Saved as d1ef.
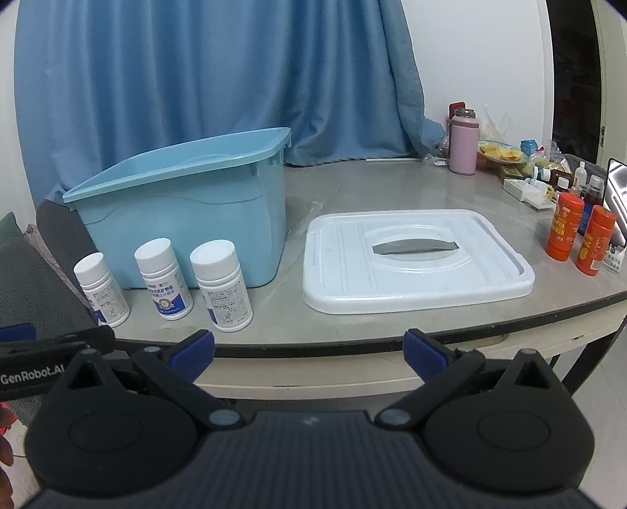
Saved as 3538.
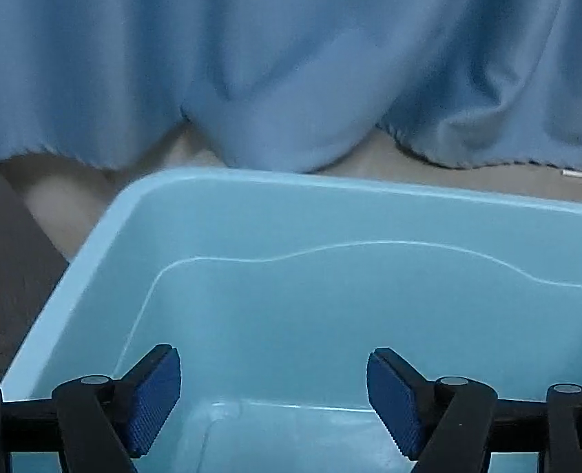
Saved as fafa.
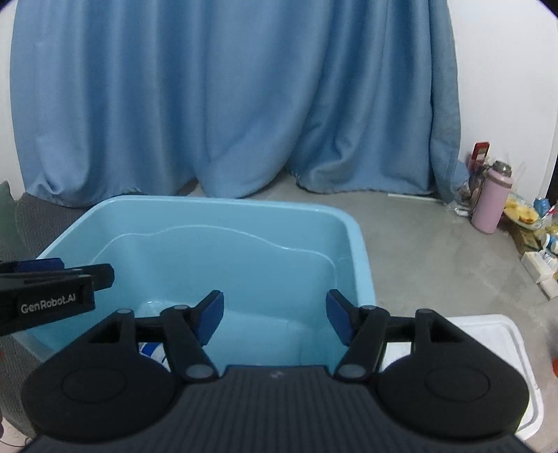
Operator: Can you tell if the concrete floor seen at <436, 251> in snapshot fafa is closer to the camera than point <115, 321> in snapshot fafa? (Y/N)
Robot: N.
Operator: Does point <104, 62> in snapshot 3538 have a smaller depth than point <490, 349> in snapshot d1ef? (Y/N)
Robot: N.
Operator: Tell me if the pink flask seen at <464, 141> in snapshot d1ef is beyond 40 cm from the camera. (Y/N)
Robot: Y.
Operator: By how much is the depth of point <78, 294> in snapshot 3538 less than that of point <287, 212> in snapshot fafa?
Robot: 8.3 cm.
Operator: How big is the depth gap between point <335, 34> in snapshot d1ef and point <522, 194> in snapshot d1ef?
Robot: 11.8 cm.
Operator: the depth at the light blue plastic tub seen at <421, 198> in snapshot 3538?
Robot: 28.1 cm.
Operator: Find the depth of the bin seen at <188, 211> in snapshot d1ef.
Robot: 30.6 cm.
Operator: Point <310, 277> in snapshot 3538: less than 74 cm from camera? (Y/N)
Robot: Y.
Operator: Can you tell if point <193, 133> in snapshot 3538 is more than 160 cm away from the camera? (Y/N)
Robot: N.
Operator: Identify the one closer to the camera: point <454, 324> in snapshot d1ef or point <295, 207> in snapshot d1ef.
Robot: Point <454, 324> in snapshot d1ef.
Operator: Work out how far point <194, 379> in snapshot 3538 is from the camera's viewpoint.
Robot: 32.8 cm.
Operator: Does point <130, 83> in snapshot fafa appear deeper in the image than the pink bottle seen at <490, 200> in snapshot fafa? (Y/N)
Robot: Y.
